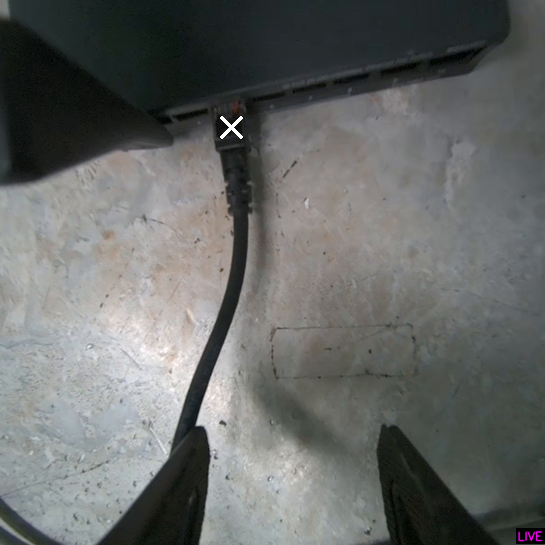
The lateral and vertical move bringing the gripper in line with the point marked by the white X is 0.019 metres left and 0.081 metres up.
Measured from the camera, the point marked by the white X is 0.102 metres away.
